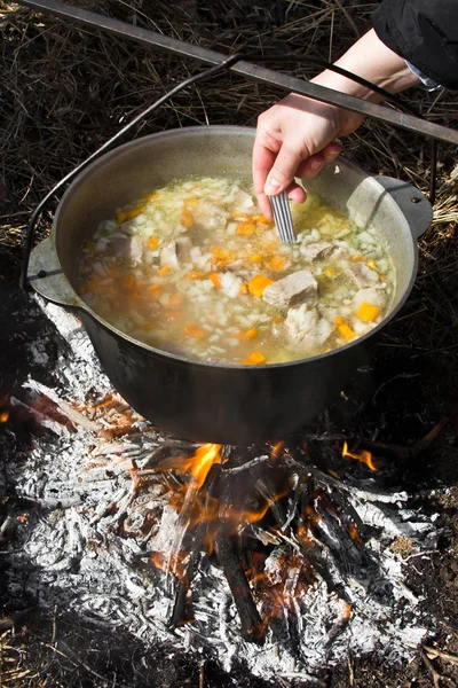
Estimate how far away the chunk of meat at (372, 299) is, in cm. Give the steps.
Edges: (352, 299), (387, 298)
Physical size: about 12.7 cm
Apparent size = sqrt((387 - 352)^2 + (299 - 298)^2) = 35 px
Focal length: about 660 px
Depth = focal length * physical size / apparent size = 660 * 12.7 / 35 = 239.5 cm
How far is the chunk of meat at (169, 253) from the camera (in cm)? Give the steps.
Edges: (171, 241), (175, 269)
Physical size: about 11.0 cm
Apparent size = sqrt((175 - 171)^2 + (269 - 241)^2) = 28 px
Depth = focal length * physical size / apparent size = 660 * 11.0 / 28 = 259.3 cm
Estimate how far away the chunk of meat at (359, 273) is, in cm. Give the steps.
Edges: (351, 264), (372, 286)
Physical size: about 12.0 cm
Apparent size = sqrt((372 - 351)^2 + (286 - 264)^2) = 30 px
Depth = focal length * physical size / apparent size = 660 * 12.0 / 30 = 264.0 cm
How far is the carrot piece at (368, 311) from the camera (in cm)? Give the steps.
Edges: (358, 308), (377, 317)
Physical size: about 7.8 cm
Apparent size = sqrt((377 - 358)^2 + (317 - 308)^2) = 21 px
Depth = focal length * physical size / apparent size = 660 * 7.8 / 21 = 245.1 cm
